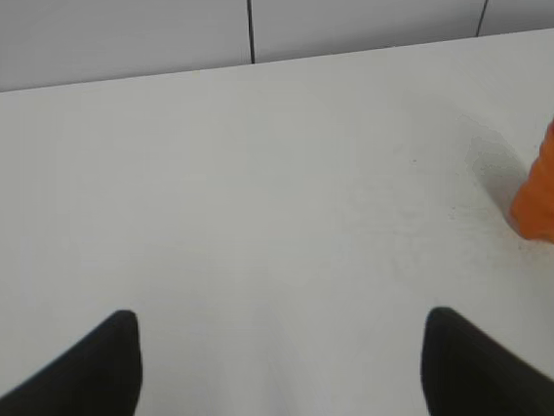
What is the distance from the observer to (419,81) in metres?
0.683

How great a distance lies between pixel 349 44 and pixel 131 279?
0.530 meters

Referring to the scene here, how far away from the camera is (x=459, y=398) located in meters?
0.097

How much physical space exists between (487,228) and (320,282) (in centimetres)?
18.0

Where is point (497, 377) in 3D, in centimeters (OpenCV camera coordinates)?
(3.8, 2.9, 8.5)

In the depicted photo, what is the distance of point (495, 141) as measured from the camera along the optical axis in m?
0.580

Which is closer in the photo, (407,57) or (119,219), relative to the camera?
(119,219)

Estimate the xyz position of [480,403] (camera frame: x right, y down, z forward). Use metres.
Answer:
(0.037, 0.036, 0.089)

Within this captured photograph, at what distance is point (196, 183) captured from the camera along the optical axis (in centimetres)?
54.5

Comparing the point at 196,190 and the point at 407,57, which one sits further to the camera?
the point at 407,57

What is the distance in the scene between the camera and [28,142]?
0.615m

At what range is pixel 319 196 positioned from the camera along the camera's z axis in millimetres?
522

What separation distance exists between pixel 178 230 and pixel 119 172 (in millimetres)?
129

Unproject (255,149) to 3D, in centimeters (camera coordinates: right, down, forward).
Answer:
(-2.7, -7.1, 58.7)

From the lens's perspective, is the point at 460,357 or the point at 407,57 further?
the point at 407,57

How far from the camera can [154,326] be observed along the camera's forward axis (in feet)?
1.356

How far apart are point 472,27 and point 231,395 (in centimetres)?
71.2

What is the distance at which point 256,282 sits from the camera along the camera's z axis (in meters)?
0.443

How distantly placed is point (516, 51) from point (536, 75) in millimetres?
72

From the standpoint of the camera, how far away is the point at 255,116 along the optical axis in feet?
2.093

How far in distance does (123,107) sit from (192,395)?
43.5 cm

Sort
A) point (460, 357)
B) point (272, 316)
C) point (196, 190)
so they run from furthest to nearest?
point (196, 190) > point (272, 316) > point (460, 357)

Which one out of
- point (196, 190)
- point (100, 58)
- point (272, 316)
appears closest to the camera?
point (272, 316)
